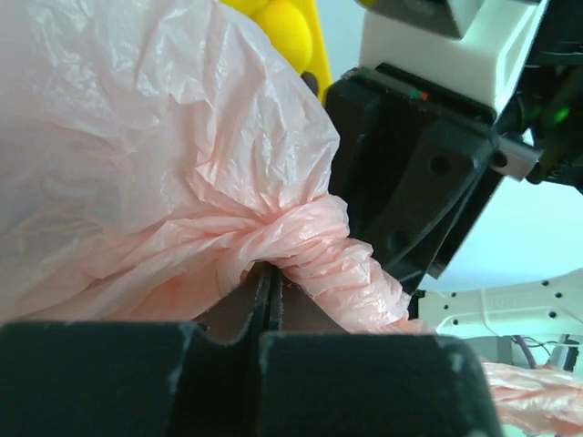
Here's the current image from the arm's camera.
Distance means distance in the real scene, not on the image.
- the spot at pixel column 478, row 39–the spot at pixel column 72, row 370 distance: 5 in
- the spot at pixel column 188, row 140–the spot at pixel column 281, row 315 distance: 3 in
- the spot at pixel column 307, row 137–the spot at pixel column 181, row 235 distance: 2 in
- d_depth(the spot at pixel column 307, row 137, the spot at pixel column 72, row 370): 4 in
